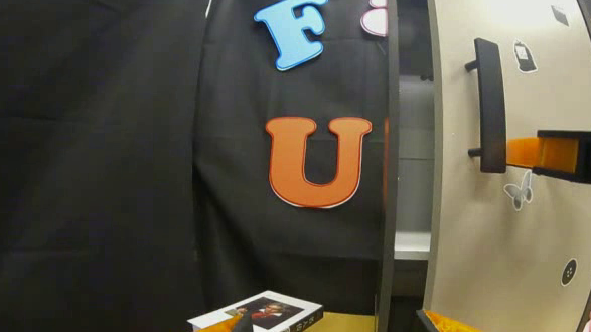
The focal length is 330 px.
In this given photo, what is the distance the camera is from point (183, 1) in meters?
0.893

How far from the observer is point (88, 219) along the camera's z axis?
2.272ft

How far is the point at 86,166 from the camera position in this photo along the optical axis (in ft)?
2.294

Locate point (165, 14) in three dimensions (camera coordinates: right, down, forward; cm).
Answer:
(-42.3, -53.2, 85.0)

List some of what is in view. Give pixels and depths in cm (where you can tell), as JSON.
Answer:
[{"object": "dark cabinet", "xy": [399, 143], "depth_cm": 43.3}, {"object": "black handle", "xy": [490, 104]}]

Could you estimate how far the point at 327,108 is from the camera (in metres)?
0.897

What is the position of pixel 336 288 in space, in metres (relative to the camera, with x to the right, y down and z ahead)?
(0.105, 0.380, 0.818)

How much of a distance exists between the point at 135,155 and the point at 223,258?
426 mm

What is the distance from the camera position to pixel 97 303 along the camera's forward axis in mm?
671

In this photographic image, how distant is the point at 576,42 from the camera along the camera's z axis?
0.291 m

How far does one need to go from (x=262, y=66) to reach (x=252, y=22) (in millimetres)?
203

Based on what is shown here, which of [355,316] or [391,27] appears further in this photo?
[355,316]

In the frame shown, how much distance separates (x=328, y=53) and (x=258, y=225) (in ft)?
2.026

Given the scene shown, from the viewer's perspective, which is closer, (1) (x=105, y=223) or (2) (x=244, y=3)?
(1) (x=105, y=223)

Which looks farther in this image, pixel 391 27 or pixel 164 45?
pixel 164 45

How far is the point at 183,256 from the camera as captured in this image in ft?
2.879

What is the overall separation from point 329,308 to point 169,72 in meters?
0.901

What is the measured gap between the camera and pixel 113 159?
75.4 cm
